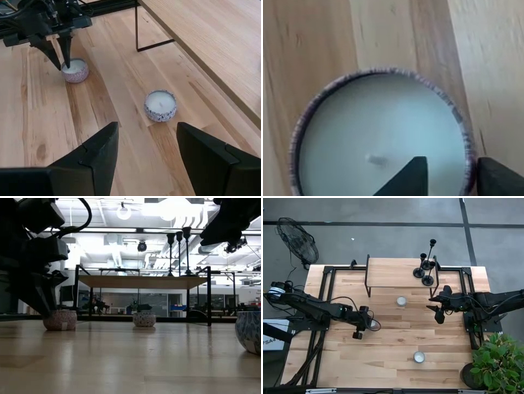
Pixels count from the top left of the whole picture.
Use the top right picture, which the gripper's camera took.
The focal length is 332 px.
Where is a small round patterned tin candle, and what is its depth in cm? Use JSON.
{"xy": [381, 169], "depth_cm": 11.0}
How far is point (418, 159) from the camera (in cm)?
10.3
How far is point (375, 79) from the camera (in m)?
0.11
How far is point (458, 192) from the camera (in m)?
0.10
